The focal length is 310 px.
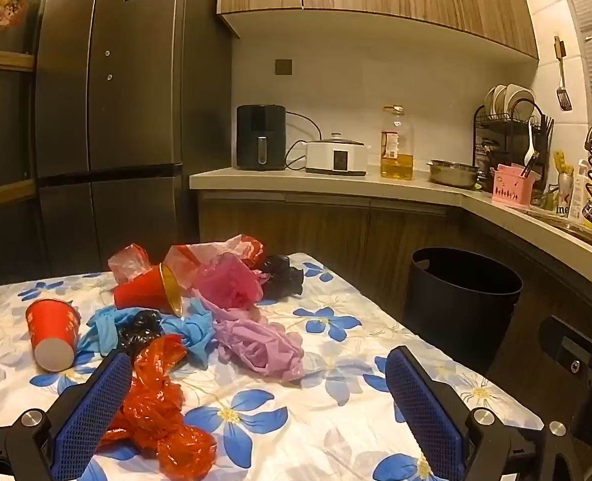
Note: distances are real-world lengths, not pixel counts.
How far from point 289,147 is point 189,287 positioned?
1174 mm

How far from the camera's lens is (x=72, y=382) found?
243 millimetres

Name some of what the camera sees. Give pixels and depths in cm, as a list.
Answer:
- lilac bag (259, 348): 31.5 cm
- flower-print tablecloth (309, 441): 24.0 cm
- red cup (52, 335): 24.7 cm
- orange bag (158, 415): 19.1 cm

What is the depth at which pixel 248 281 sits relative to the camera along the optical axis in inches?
15.43

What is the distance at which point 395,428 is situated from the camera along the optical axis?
0.258 meters

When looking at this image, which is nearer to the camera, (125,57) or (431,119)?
(125,57)

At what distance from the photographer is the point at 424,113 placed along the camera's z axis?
144.2cm

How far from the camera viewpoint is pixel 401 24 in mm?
1091

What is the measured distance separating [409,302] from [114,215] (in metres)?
0.982

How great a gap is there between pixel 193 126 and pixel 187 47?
30.7cm

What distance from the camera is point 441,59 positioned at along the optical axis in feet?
4.411

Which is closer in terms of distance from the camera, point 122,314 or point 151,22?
point 122,314

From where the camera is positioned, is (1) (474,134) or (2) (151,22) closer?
(2) (151,22)

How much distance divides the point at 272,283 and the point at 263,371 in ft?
0.637

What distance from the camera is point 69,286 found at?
18.72 inches

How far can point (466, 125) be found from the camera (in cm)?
143.1

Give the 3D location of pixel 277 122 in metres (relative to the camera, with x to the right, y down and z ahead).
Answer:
(-0.071, -0.531, 1.324)

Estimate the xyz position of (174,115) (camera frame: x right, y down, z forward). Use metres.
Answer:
(-0.378, -0.413, 0.893)
